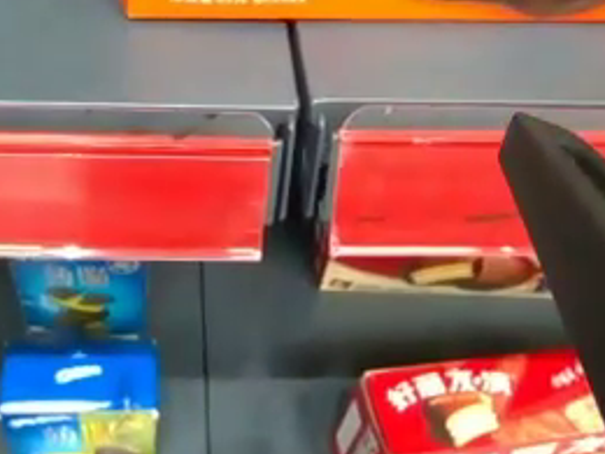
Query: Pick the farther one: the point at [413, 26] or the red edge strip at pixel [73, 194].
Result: The point at [413, 26]
